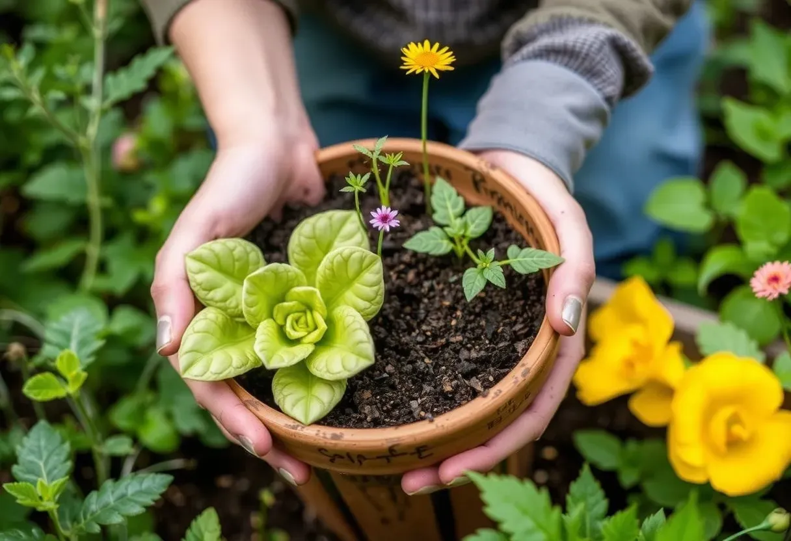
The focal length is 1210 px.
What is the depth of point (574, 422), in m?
0.981
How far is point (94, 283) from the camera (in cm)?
96.3
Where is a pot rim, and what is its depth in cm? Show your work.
Position in the image: (475, 403)
Endpoints: (366, 443), (504, 171)
Span in pixels = sqrt((504 - 366)**2 + (443 - 171)**2) = 305 px
Real span ~ 17.5 cm
Distance from the camera = focal length * real span / span in pixels = 1210 * 17.5 / 305 = 69.4 cm
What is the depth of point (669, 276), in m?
0.987
